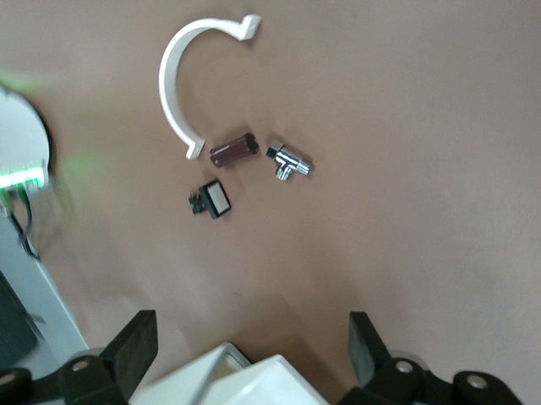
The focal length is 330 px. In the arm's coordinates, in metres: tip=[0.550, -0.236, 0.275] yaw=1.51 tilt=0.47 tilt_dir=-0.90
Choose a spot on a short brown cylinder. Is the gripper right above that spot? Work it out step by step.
Short brown cylinder: at (245, 147)
Spot straight below the gripper: (343, 173)
Gap right in the image ≈ -0.122 m
Gap up in the image ≈ 0.031 m
Image right, in the arm's axes = (cos(yaw), sin(yaw)) = (cos(1.51), sin(1.51)) = (0.061, 0.998)
Image up, in the arm's axes = (-sin(yaw), cos(yaw)) = (-0.998, 0.061)
Move = gap right * image right + gap up * image up = -0.122 * (0.061, 0.998) + 0.031 * (-0.998, 0.061) = (-0.038, -0.120) m
New position = tip + move = (0.550, -0.236) + (-0.038, -0.120) = (0.512, -0.356) m
Length of the move = sqrt((-0.038)^2 + (-0.120)^2) = 0.126 m
Lined up (within 0.02 m)? 0.126 >= 0.02, so no
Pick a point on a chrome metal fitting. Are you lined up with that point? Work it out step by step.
Chrome metal fitting: at (290, 160)
Spot straight below the gripper: (343, 173)
Gap right in the image ≈ -0.064 m
Gap up in the image ≈ 0.015 m
Image right, in the arm's axes = (cos(yaw), sin(yaw)) = (cos(1.51), sin(1.51)) = (0.061, 0.998)
Image up, in the arm's axes = (-sin(yaw), cos(yaw)) = (-0.998, 0.061)
Move = gap right * image right + gap up * image up = -0.064 * (0.061, 0.998) + 0.015 * (-0.998, 0.061) = (-0.019, -0.063) m
New position = tip + move = (0.550, -0.236) + (-0.019, -0.063) = (0.531, -0.299) m
Length of the move = sqrt((-0.019)^2 + (-0.063)^2) = 0.066 m
Lined up (within 0.02 m)? 0.066 >= 0.02, so no
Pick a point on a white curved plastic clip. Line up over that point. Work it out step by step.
White curved plastic clip: at (243, 31)
Spot straight below the gripper: (343, 173)
Gap right in the image ≈ -0.118 m
Gap up in the image ≈ 0.162 m
Image right, in the arm's axes = (cos(yaw), sin(yaw)) = (cos(1.51), sin(1.51)) = (0.061, 0.998)
Image up, in the arm's axes = (-sin(yaw), cos(yaw)) = (-0.998, 0.061)
Move = gap right * image right + gap up * image up = -0.118 * (0.061, 0.998) + 0.162 * (-0.998, 0.061) = (-0.169, -0.108) m
New position = tip + move = (0.550, -0.236) + (-0.169, -0.108) = (0.381, -0.344) m
Length of the move = sqrt((-0.169)^2 + (-0.108)^2) = 0.201 m
Lined up before the move (within 0.02 m)? 0.201 >= 0.02, so no
